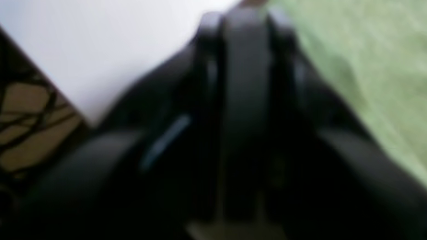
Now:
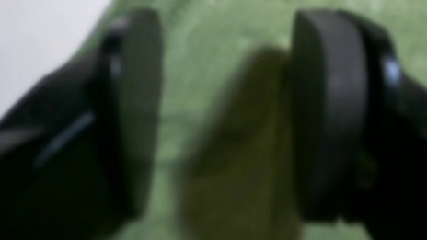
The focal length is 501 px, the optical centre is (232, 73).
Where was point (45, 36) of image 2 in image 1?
out of view
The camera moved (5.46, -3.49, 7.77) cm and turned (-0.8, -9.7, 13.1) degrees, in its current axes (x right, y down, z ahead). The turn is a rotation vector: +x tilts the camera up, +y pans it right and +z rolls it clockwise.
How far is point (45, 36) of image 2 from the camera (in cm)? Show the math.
In image 1: out of view, so can't triangulate
Estimated depth ≈ 11.4 cm
